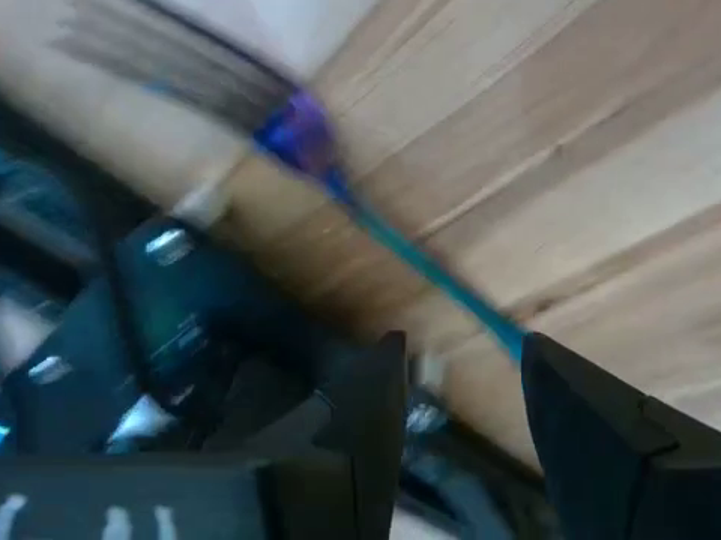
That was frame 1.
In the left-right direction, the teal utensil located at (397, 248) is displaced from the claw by 21 mm to the left.
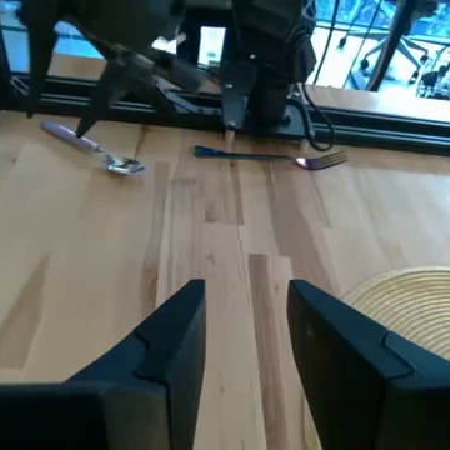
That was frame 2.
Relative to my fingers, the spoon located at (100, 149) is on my left.
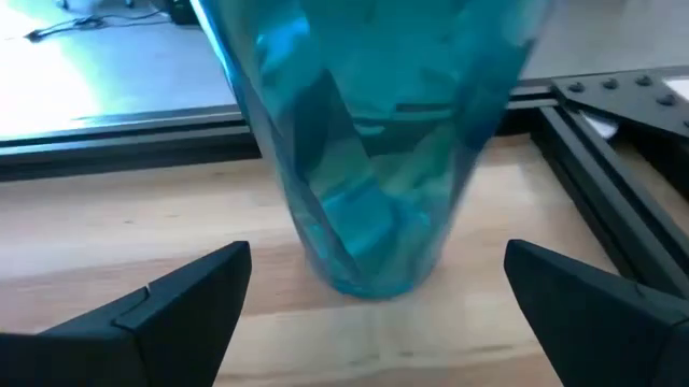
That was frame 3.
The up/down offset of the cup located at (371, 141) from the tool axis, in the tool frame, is 39 mm up.
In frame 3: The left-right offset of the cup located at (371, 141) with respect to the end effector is 6 mm to the left.
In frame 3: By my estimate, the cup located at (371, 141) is 81 mm from the camera.
